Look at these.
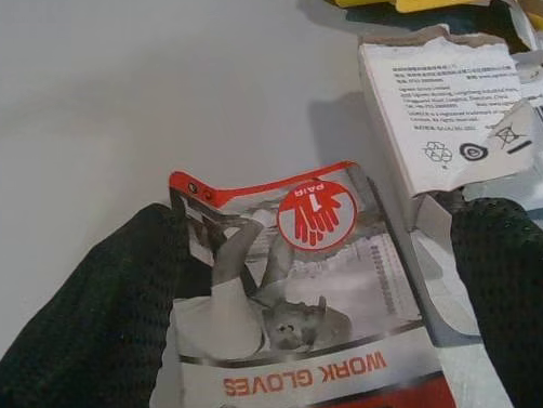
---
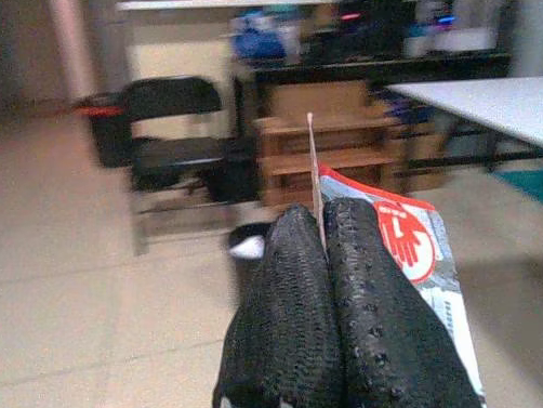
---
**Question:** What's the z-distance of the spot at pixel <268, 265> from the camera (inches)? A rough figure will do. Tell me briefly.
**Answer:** The camera is 3 inches from the spot at pixel <268, 265>.

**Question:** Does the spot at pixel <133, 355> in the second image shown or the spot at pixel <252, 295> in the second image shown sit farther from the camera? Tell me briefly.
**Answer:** The spot at pixel <133, 355> in the second image shown, by depth.

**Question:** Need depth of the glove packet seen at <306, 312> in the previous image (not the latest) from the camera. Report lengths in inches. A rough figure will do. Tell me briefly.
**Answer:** The depth is 5 inches.

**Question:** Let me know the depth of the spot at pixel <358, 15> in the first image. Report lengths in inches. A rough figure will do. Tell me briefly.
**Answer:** The spot at pixel <358, 15> in the first image sits about 9 inches away.

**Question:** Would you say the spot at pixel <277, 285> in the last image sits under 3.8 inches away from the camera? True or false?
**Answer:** True

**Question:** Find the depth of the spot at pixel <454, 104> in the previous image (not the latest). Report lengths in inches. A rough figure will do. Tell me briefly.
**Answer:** Its depth is about 6 inches.

